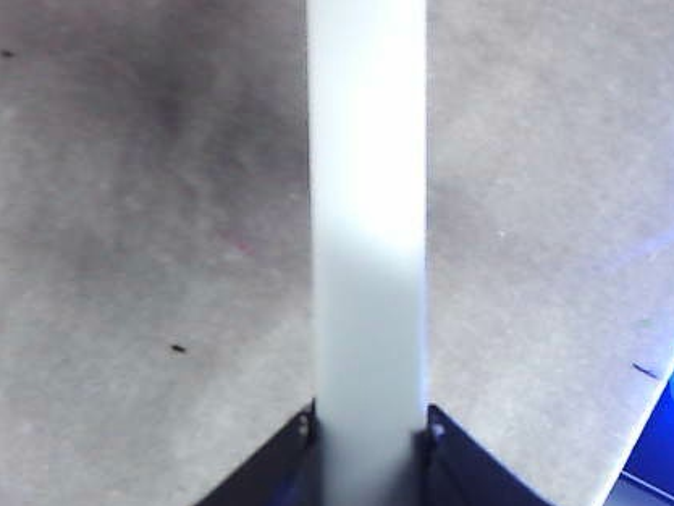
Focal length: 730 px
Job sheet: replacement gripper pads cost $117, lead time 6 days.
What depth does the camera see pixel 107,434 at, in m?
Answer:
From the lens, pixel 107,434 is about 0.268 m away.
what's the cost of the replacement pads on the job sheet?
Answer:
The replacement gripper pads cost $117.
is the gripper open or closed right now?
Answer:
It looks closed around the object between its fingers.
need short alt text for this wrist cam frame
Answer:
Long white bar above a mottled grey surface
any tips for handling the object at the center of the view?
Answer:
Grip gently, keep it steady
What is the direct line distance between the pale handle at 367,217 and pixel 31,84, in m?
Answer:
The pale handle at 367,217 and pixel 31,84 sit about 0.204 m from each other.
